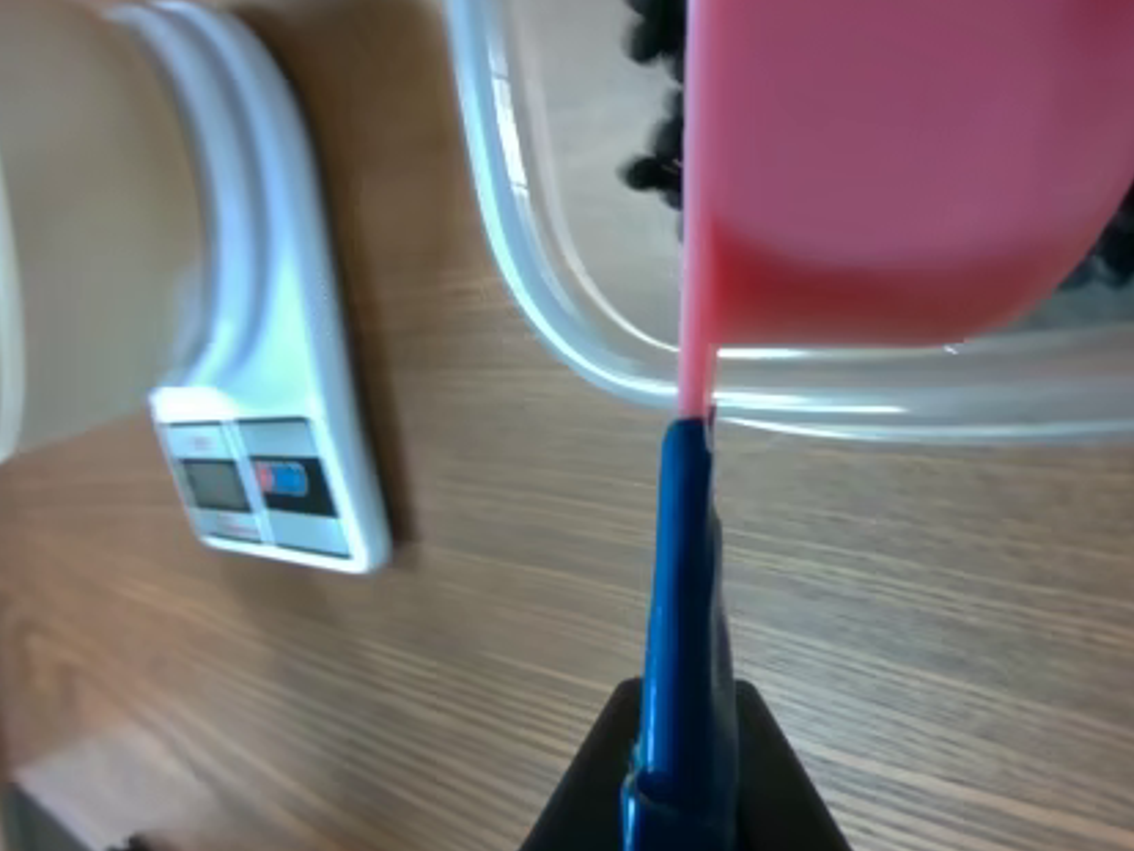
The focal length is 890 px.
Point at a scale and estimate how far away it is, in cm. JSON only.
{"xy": [256, 402], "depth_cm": 33.8}
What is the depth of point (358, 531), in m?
0.32
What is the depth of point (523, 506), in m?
0.28
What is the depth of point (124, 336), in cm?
27.7
